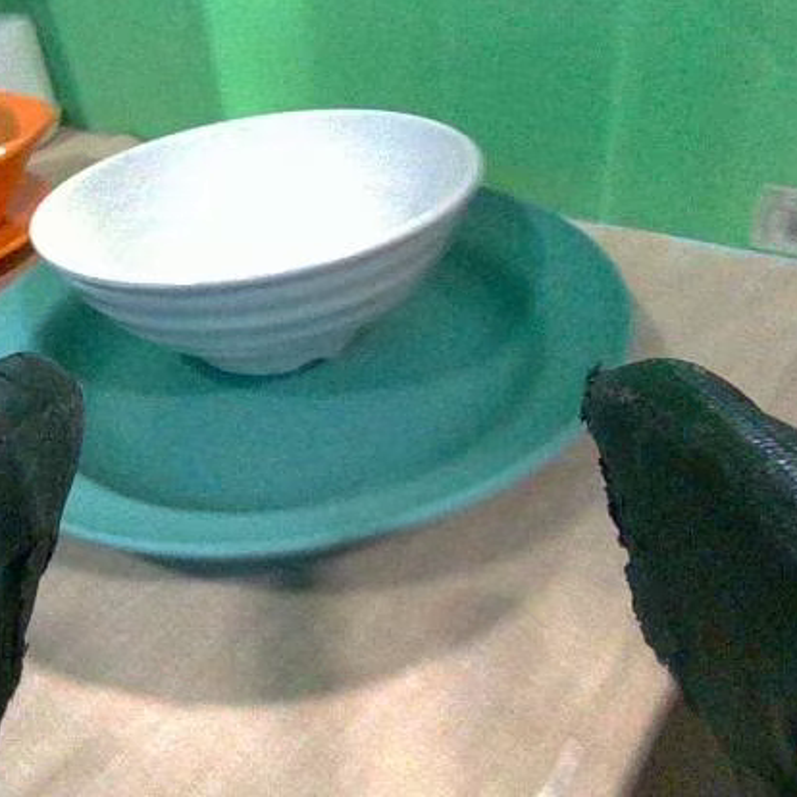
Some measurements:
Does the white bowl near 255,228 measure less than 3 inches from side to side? No.
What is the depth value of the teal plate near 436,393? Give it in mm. I'd say 238 millimetres.
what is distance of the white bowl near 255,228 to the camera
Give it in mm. I'd estimate 325 millimetres.
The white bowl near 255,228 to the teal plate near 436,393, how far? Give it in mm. Estimated: 121 millimetres.
